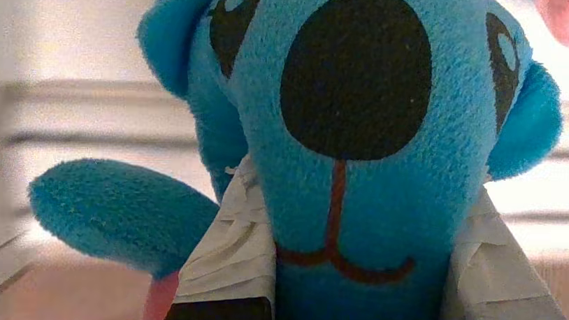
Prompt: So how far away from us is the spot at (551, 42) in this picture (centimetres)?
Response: Approximately 24.7 cm.

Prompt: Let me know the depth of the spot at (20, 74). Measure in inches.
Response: Approximately 8.6 in.

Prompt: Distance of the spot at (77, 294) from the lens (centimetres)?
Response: Approximately 33.6 cm.

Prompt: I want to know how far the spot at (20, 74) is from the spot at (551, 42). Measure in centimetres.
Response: Approximately 27.6 cm.

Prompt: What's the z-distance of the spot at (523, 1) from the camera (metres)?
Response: Approximately 0.243 m.

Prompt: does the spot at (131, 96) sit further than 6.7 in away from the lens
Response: Yes.

